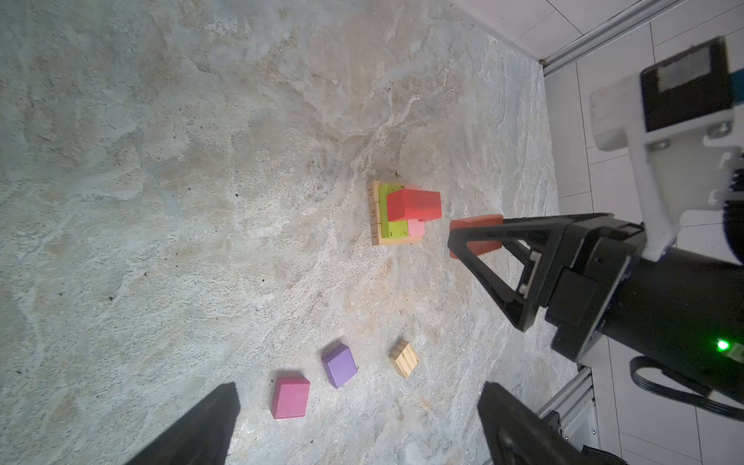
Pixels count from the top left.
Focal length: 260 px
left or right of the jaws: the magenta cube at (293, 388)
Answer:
Left.
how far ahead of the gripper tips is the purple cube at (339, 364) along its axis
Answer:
About 13.6 centimeters.
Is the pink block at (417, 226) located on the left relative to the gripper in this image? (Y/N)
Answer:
N.
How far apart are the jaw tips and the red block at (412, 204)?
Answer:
About 22.7 centimeters.
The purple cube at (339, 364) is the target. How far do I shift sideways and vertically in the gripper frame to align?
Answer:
Left by 1.8 centimeters, down by 14.1 centimeters.
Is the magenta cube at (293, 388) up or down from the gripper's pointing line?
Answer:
Down.
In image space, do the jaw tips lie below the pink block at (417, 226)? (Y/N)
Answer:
Y.
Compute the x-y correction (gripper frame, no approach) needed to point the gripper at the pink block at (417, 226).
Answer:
Right by 7.8 centimeters, down by 3.8 centimeters.
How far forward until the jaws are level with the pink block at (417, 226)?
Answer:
About 24.4 centimeters.
